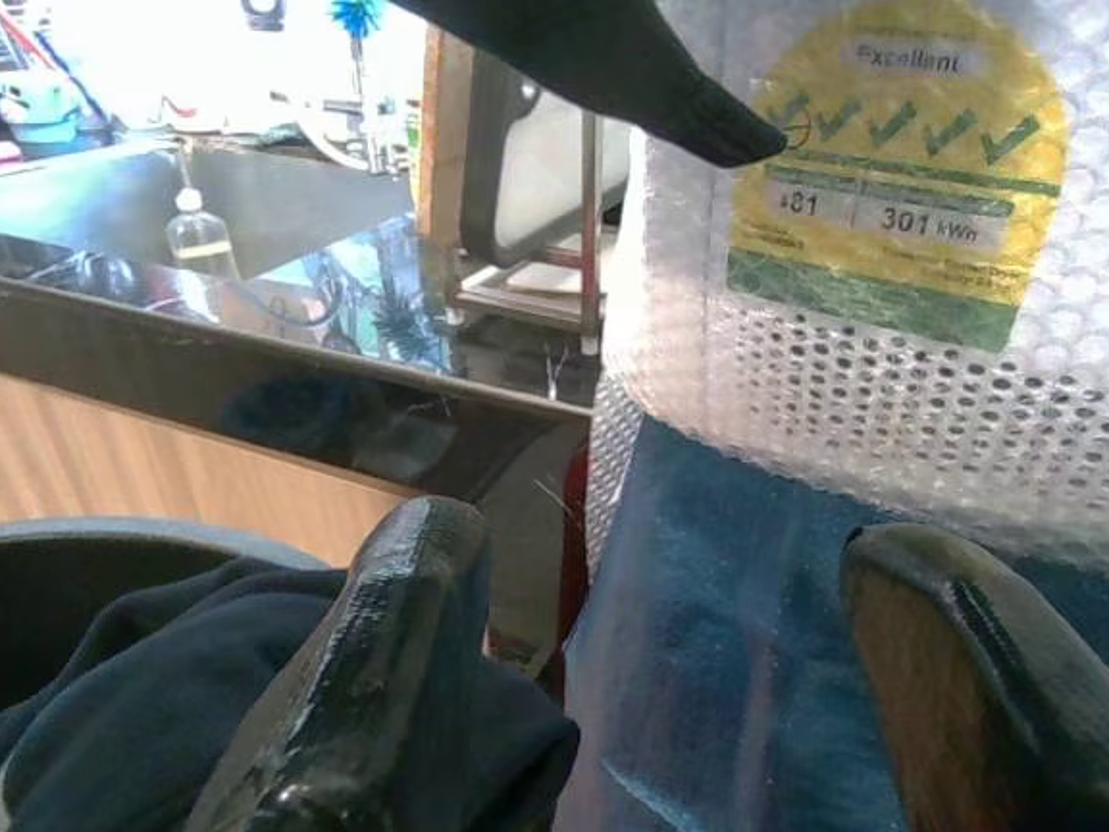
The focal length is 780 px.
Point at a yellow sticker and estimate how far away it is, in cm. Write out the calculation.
Location: (903, 212)
Edges: (786, 130), (1057, 195)
Apparent size = √((1057 − 786)² + (195 − 130)²) = 279 px
True size ≈ 7.0 cm
Depth = focal length × true size ÷ apparent size = 780 × 7.0 ÷ 279 = 19.6 cm
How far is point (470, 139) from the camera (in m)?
0.40
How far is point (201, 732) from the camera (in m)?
0.12
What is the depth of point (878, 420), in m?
0.25
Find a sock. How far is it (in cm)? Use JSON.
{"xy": [607, 56], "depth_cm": 12.7}
